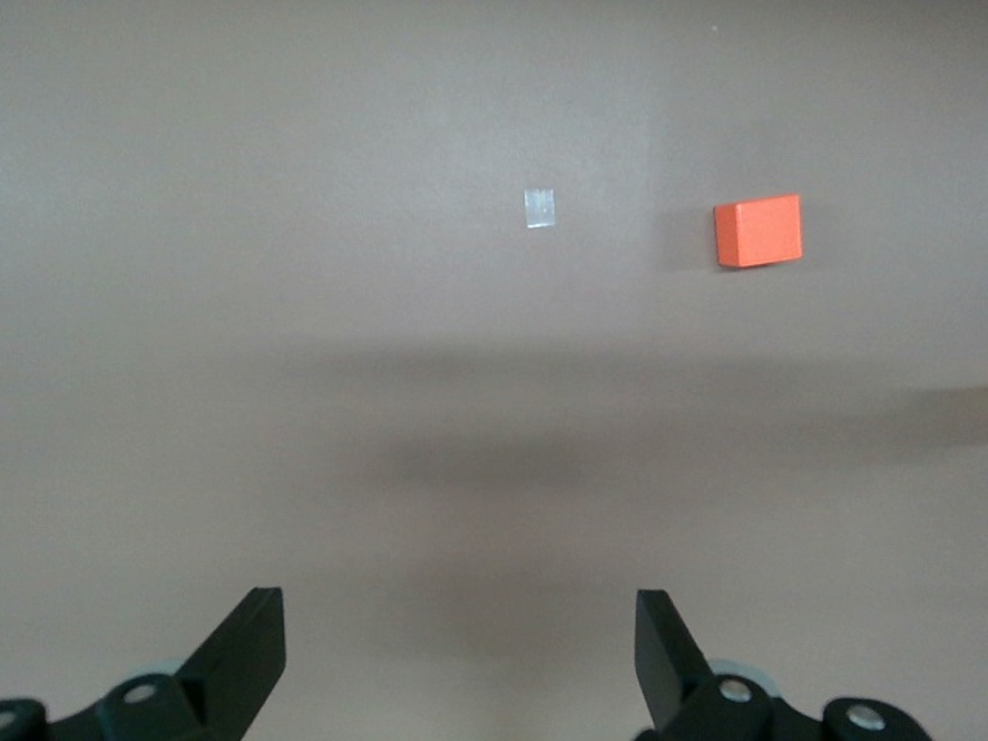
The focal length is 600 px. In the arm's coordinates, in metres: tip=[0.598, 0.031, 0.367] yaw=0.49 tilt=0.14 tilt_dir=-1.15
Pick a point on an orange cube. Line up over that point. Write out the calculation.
Orange cube: at (760, 232)
Spot straight below the gripper: (491, 350)
Offset right in the image ≈ 0.211 m
Offset up in the image ≈ 0.097 m
Image right, in the arm's axes = (cos(yaw), sin(yaw)) = (cos(0.49), sin(0.49)) = (0.882, 0.471)
Image up, in the arm's axes = (-sin(yaw), cos(yaw)) = (-0.471, 0.882)
Move = offset right · image right + offset up · image up = 0.211 · (0.882, 0.471) + 0.097 · (-0.471, 0.882) = (0.140, 0.185) m
Goal = tip + move = (0.598, 0.031) + (0.140, 0.185) = (0.738, 0.216) m
Distance to move = √(0.140² + 0.185²) = 0.232 m
Lined up to begin with (within 0.02 m)? 0.232 ≥ 0.02, so no
